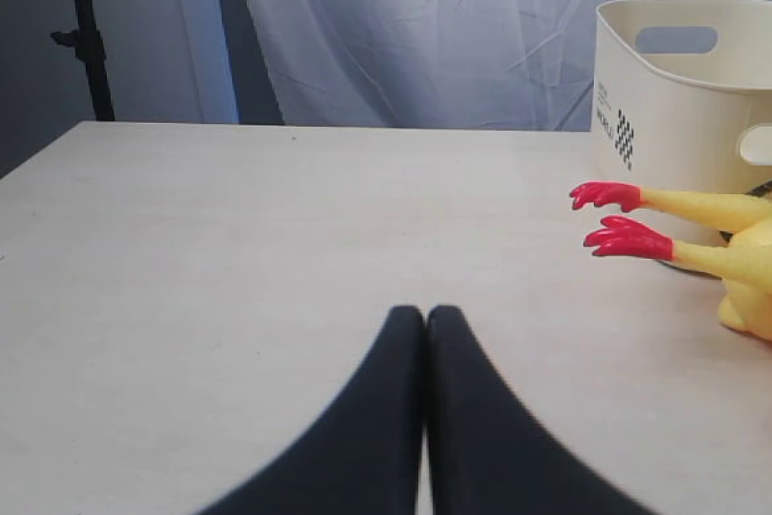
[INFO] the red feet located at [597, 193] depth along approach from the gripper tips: 26.2 cm
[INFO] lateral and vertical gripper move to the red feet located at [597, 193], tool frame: right 10.4 cm; down 7.4 cm
